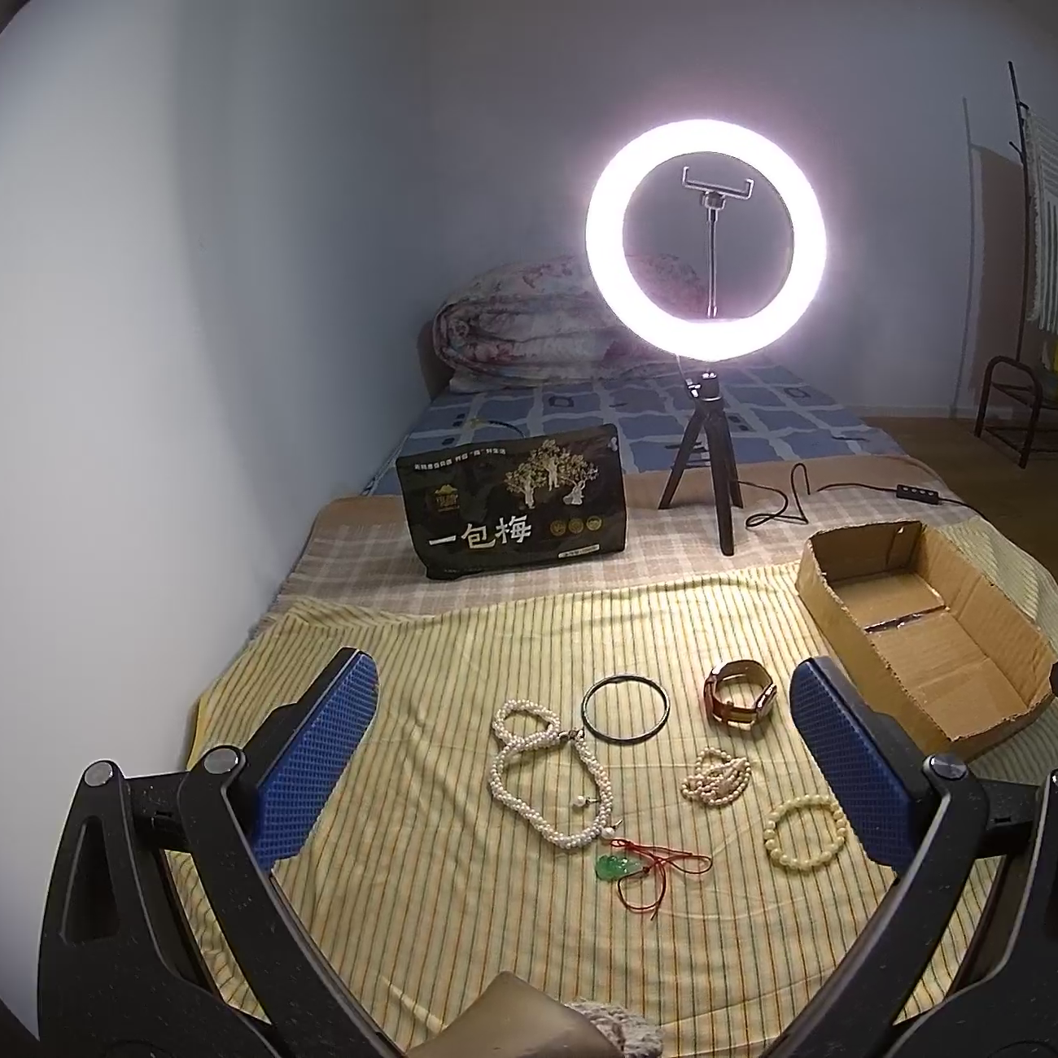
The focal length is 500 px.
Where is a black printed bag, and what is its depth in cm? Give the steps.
Position in the image: (513, 513)
Edges: (405, 519), (625, 487)
Size in pixels = √((625 - 405)² + (519 - 487)²) = 222 px
Actual size ≈ 24.2 cm
Depth = focal length · actual size / size in pixels = 500 · 24.2 / 222 = 54.5 cm
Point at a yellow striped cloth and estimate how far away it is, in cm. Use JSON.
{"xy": [431, 652], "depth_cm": 44.5}
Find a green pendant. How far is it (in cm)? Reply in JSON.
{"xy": [614, 865], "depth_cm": 26.5}
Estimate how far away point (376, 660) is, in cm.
43.4
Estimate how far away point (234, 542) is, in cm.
46.7
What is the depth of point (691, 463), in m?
0.812
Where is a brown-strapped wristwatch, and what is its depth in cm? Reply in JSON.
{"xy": [741, 697], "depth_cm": 37.7}
